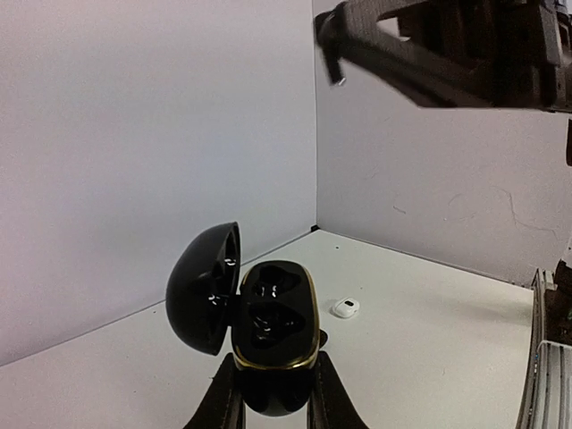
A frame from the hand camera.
### Out of the small white earbud at (346,307) and the point at (268,74), which is closer in? Format: JSON
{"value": "small white earbud at (346,307)"}

### Could you estimate how far the black charging case at (273,326) is from the camera, in millimetres? No need to be exact. Format: JSON
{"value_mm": 82}

### Distance of the black charging case at (273,326) relative to the small white earbud at (346,307), in millimetres? No need to be exact. Format: JSON
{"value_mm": 538}

